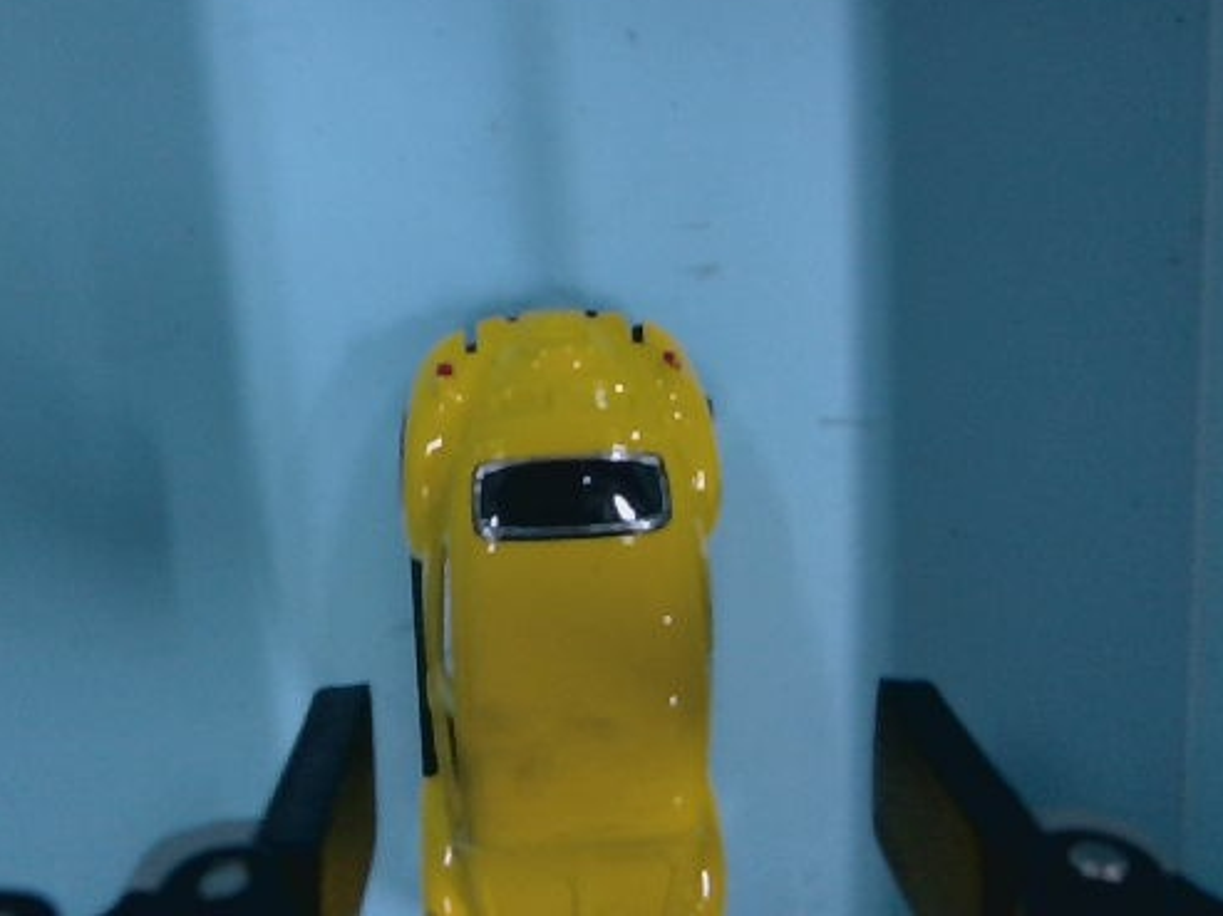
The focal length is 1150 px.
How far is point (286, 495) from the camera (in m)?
0.182
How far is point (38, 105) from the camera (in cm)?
17.0
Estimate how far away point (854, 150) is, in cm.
18.0
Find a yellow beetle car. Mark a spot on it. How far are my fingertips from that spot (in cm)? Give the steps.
Where the fingertips would meet: pixel (623, 743), depth: about 16.0 cm
Yellow beetle car: pixel (561, 450), depth: about 15.1 cm
Ahead = object depth - fingertip depth = 15.1 - 16.0 = -0.9 cm
Right of the fingertips: about -0.9 cm
Down from the fingertips: about -4.2 cm
Straight-line distance = sqrt(ahead^2 + right^2 + down^2) = sqrt((-0.9)^2 + (-0.9)^2 + (-4.2)^2) = 4.4 cm
